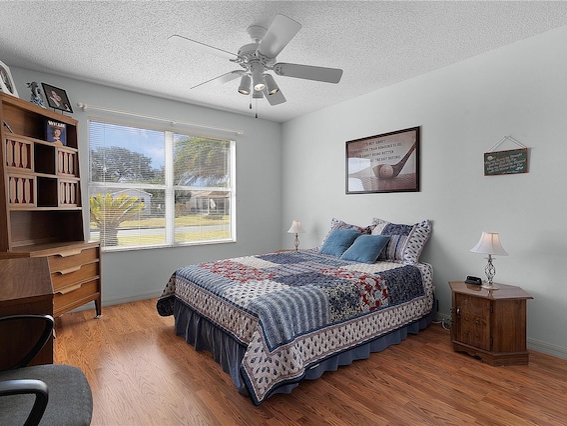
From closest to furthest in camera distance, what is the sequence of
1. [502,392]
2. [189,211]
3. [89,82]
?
[502,392] < [89,82] < [189,211]

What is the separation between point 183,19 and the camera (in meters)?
2.44

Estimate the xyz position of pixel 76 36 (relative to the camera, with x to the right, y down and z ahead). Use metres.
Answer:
(-1.70, -1.45, 2.71)

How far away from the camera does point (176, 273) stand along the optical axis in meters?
3.21

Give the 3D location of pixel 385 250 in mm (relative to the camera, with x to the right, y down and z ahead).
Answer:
(1121, 409, 3489)

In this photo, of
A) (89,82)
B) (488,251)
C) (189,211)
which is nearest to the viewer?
(488,251)

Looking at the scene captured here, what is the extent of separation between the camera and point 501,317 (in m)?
2.42

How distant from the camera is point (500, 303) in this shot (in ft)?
7.95

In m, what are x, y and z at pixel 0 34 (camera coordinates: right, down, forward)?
(-2.30, -1.45, 2.70)

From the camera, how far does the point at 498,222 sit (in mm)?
2872

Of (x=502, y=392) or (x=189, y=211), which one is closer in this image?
(x=502, y=392)

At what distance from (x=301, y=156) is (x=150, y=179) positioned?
225cm

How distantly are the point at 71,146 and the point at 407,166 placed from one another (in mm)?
3678

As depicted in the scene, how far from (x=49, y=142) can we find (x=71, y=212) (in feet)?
2.55

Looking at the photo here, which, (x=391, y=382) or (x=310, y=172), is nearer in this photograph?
(x=391, y=382)

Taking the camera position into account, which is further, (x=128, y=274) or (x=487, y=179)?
(x=128, y=274)

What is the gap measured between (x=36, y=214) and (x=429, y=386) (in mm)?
3943

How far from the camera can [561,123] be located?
251cm

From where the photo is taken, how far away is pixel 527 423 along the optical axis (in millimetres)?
1769

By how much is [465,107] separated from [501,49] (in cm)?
54

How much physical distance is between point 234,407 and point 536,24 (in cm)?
355

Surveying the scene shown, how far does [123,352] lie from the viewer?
2.71m

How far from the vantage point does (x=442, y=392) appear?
6.84 feet
